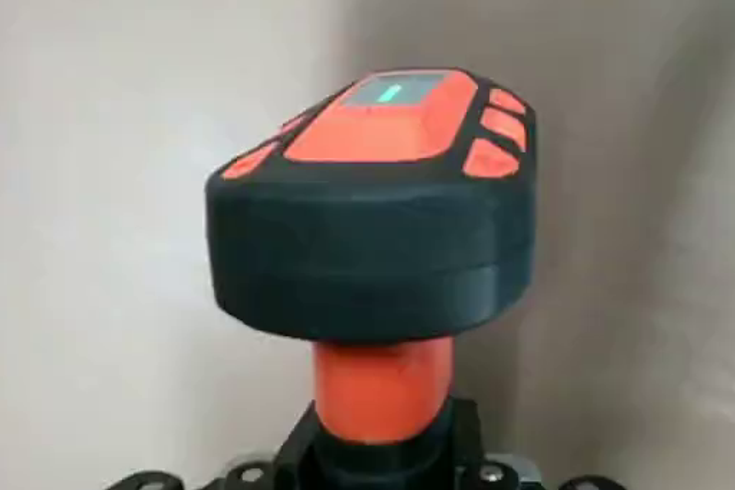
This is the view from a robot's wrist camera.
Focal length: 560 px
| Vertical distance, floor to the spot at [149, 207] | 0.000 m |
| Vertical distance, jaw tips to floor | 0.214 m |
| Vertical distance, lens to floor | 0.344 m |
